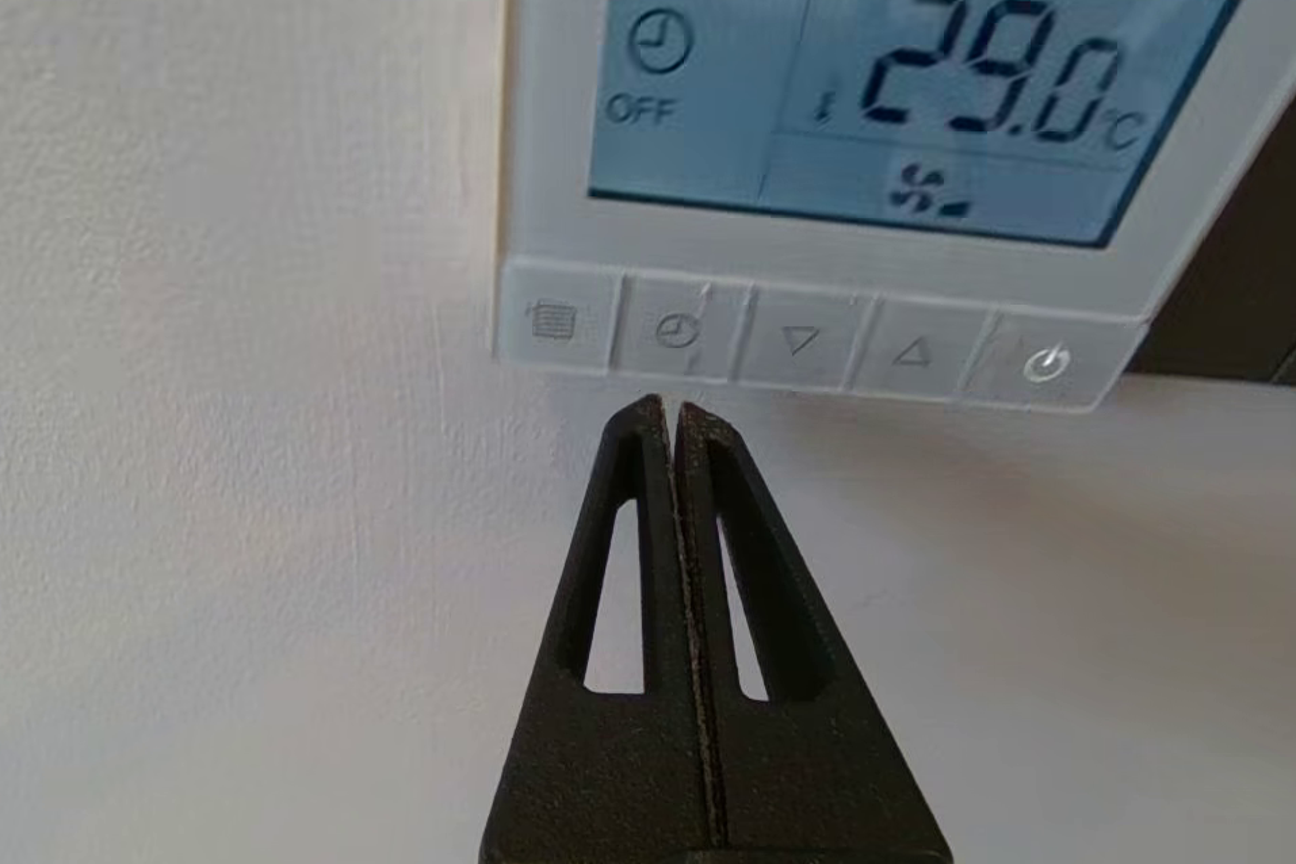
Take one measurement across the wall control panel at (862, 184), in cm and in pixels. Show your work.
Actual size ≈ 8.5 cm
Edges: (503, 184), (1235, 184)
Size in the image = 1235 - 503 = 732 px
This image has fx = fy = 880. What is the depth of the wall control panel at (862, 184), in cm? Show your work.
Distance = focal length * actual size / size in the image = 880 * 8.5 / 732 = 10.2 cm
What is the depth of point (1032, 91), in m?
0.095
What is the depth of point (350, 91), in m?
0.109
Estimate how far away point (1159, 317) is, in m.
0.122
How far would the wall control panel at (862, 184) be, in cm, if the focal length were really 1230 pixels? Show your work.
Distance = focal length * actual size / size in the image = 1230 * 8.5 / 732 = 14.3 cm
